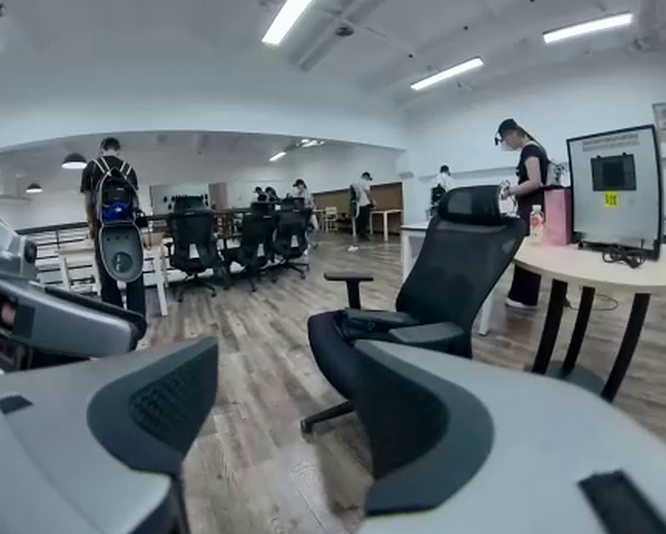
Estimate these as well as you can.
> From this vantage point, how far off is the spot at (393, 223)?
602 cm.
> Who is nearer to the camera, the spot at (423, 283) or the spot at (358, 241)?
The spot at (423, 283).
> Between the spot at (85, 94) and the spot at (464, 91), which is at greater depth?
The spot at (464, 91).
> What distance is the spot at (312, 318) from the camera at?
111 cm.
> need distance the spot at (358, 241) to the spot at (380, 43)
420 cm.
